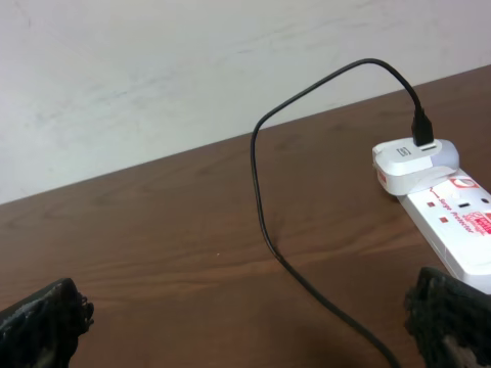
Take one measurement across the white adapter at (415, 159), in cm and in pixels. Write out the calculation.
Physical span ≈ 5.2 cm
Opposite edges: (410, 138), (423, 190)
Span in pixels = sqrt((423 - 410)^2 + (190 - 138)^2) = 54 px
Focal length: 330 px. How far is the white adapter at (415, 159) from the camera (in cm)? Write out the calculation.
Depth = focal length * physical span / span in pixels = 330 * 5.2 / 54 = 31.8 cm
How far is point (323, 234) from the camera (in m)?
0.338
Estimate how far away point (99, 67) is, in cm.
55.2
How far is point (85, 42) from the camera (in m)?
0.532
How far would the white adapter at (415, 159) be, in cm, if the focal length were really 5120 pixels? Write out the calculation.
Depth = focal length * physical span / span in pixels = 5120 * 5.2 / 54 = 493.0 cm
